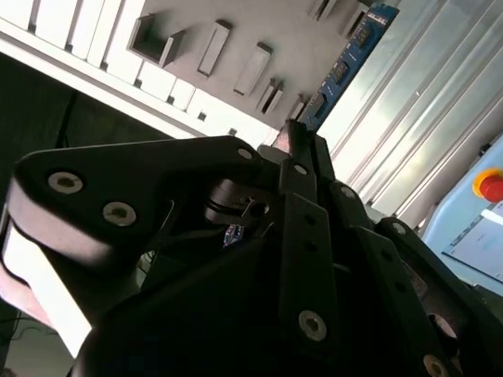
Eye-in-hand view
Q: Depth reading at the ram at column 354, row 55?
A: 16.6 centimeters.
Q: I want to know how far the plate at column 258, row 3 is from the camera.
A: 36.0 centimeters.
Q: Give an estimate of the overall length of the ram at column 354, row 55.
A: 6.5 centimeters.
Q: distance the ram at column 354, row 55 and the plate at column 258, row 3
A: 23.2 centimeters.
